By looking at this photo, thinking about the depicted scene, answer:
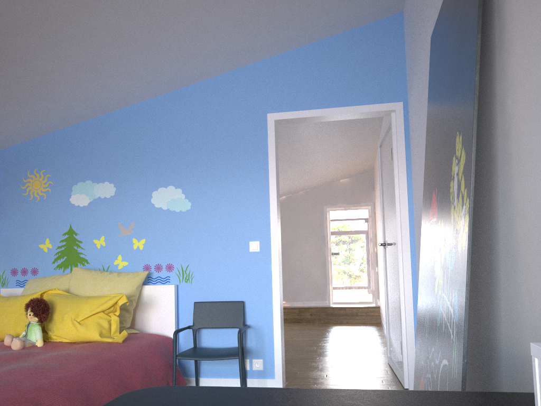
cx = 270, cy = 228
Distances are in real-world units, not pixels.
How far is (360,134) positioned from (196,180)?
3653 mm

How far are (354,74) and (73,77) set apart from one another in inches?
80.7

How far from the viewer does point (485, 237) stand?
155 cm

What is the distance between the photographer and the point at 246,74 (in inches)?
147

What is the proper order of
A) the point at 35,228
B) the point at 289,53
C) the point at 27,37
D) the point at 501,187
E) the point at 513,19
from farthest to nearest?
the point at 35,228 > the point at 289,53 > the point at 27,37 > the point at 501,187 > the point at 513,19

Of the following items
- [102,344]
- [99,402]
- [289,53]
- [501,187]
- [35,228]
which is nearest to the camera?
[501,187]

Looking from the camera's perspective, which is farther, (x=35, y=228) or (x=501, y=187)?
(x=35, y=228)

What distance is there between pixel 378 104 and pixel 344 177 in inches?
252

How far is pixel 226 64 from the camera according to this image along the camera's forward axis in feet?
12.0

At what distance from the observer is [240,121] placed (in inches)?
147

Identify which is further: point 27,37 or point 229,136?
point 229,136

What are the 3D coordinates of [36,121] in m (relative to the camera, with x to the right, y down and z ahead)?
(-1.88, -0.86, 3.76)

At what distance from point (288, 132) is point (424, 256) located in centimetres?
398

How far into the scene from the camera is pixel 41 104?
352 cm

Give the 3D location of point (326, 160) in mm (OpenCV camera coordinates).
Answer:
(946, -1139, 7862)

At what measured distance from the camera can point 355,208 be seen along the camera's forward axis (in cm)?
1000

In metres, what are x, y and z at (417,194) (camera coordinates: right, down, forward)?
(1.01, -0.24, 3.21)

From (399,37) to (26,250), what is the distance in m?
3.50

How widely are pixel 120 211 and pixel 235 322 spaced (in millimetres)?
1328

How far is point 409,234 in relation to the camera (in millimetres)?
3426

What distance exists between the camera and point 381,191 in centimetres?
440

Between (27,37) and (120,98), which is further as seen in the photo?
(120,98)

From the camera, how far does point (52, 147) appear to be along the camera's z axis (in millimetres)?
4022
